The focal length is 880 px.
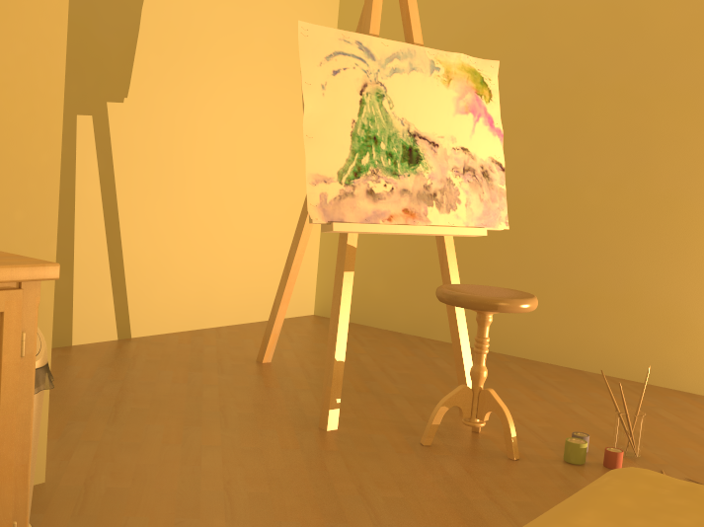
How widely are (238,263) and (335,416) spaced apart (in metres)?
2.01

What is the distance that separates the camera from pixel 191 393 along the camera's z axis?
345 centimetres

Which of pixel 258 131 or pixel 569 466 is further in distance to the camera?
pixel 258 131

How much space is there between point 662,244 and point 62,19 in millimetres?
3146

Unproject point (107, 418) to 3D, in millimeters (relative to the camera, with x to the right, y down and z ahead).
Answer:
(-855, 543, 3017)

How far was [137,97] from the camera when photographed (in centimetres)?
424

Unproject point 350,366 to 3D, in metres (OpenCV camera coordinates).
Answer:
(-0.01, 0.49, 4.20)

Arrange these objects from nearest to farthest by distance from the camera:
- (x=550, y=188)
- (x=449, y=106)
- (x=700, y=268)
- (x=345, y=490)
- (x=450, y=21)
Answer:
(x=345, y=490), (x=449, y=106), (x=700, y=268), (x=550, y=188), (x=450, y=21)

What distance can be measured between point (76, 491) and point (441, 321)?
3.04 meters

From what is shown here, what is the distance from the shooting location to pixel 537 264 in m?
4.74

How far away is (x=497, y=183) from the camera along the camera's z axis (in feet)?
12.1

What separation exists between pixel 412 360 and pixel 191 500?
7.36ft

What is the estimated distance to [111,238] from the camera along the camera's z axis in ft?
13.8

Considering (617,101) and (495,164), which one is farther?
(617,101)

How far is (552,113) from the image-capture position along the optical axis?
4.66m

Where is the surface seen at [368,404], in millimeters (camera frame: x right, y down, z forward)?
(67, 568, 3542)

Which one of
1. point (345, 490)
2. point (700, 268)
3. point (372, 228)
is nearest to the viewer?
point (345, 490)

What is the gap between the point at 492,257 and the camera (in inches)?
192

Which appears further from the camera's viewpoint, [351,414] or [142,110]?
[142,110]

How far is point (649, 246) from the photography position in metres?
4.40

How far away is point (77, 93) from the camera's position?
395 centimetres

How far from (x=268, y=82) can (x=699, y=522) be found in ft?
13.2

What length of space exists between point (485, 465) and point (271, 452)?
71cm
